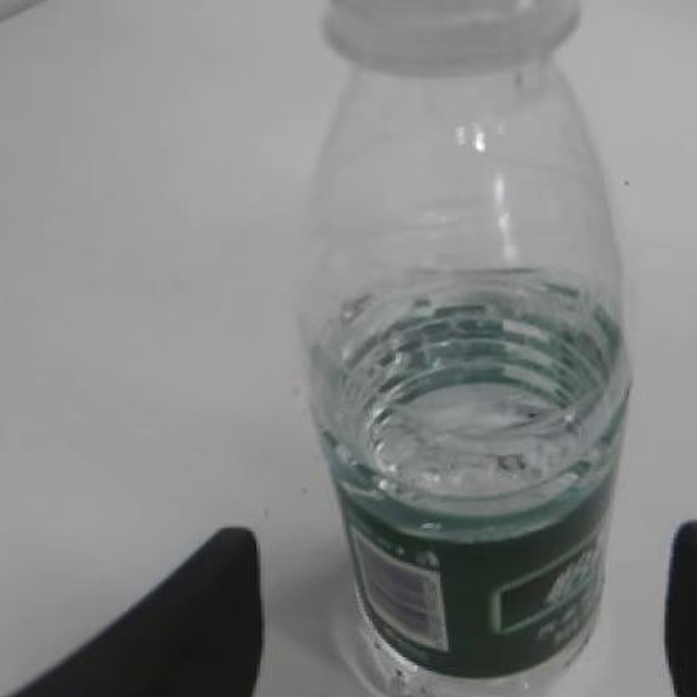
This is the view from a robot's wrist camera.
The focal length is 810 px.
Taken left-right from the claw, the bottle at (x=495, y=475) is located 0.2 inches to the right.
The small round white plastic cap at (x=396, y=24) is located 15.9 inches from the end effector's fingertips.
According to the wrist camera, the bottle at (x=495, y=475) sits relative to the claw's center line at 0.2 inches up.
The bottle at (x=495, y=475) sits 5.5 inches from the camera.
